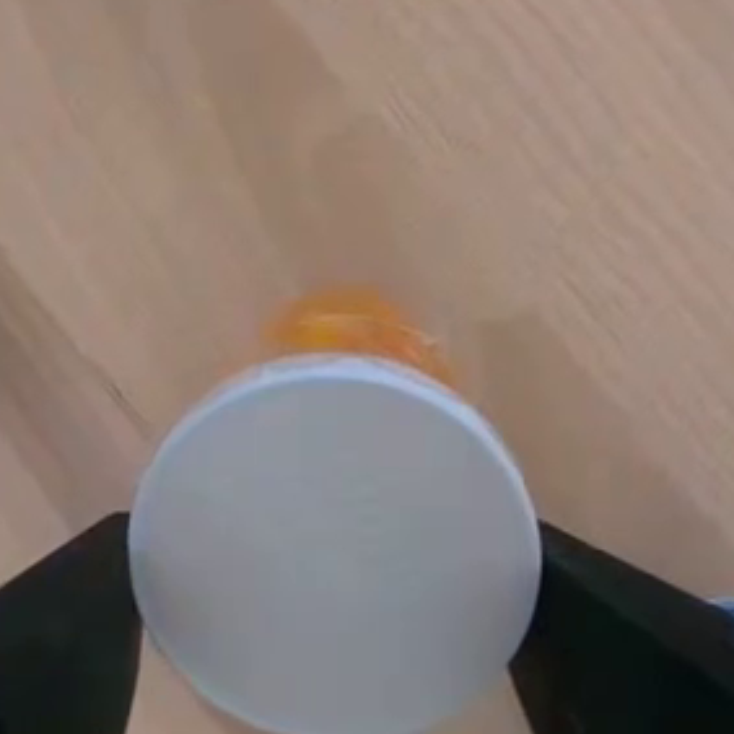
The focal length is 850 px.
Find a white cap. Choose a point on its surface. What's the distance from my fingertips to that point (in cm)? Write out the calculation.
Where the fingertips would meet: pixel (329, 543), depth ≈ 10.9 cm
White cap: pixel (333, 538), depth ≈ 9.0 cm
Ahead = object depth - fingertip depth = 9.0 - 10.9 = -1.9 cm
Right of the fingertips ≈ -0.1 cm
Down from the fingertips ≈ -0.4 cm
Total distance = √(ahead² + right² + down²) = √((-1.9)² + (-0.1)² + (-0.4)²) = 1.9 cm
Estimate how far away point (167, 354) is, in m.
0.18
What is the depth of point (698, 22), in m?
0.17
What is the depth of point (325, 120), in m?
0.18
